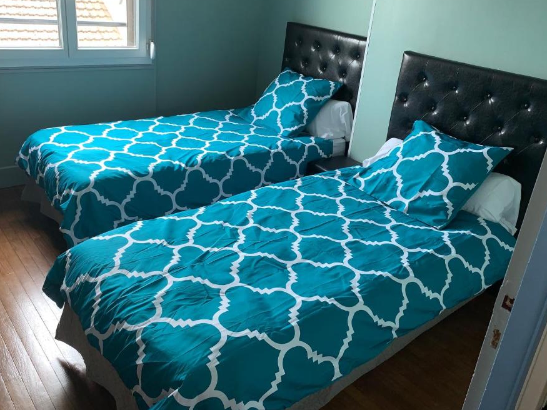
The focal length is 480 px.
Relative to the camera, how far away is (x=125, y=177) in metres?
2.49

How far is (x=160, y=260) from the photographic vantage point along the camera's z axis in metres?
1.82

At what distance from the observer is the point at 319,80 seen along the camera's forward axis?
3.27m

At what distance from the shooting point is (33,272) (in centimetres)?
248

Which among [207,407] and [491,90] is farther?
[491,90]

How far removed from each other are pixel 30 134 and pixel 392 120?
2.39 meters

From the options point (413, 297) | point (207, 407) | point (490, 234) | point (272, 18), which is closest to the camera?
point (207, 407)

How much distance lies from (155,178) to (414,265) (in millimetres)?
1404

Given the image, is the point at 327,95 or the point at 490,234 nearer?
the point at 490,234

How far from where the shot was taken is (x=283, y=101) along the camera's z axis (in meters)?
3.31

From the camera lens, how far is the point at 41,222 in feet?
9.64

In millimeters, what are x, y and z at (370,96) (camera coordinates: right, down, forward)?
(614, -687, 3024)

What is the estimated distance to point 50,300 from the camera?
2.29 m

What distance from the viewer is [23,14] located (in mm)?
3029

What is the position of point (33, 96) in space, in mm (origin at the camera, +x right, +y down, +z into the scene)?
(-1589, -719, 3211)

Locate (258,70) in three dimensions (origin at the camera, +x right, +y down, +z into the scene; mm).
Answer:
(-128, -1155, 4105)

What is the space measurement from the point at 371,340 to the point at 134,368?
2.62ft

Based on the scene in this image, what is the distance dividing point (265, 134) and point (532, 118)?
1.60m

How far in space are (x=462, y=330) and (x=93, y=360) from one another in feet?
5.39

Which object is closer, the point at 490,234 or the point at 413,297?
the point at 413,297

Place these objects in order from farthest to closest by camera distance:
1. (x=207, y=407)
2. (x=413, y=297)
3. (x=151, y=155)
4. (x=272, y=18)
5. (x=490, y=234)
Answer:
(x=272, y=18) → (x=151, y=155) → (x=490, y=234) → (x=413, y=297) → (x=207, y=407)

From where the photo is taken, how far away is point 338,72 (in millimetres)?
3277

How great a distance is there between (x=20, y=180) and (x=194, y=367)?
2597 millimetres
